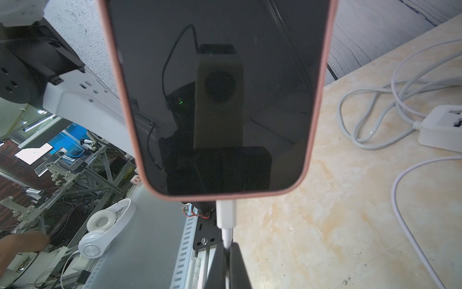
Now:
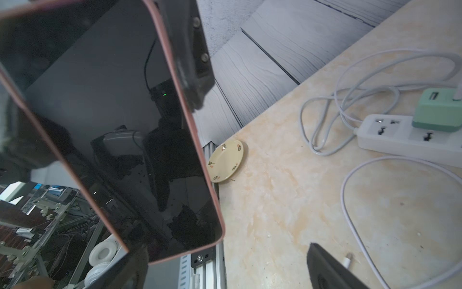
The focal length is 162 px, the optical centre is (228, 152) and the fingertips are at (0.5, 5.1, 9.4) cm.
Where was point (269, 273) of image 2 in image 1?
[288, 271]
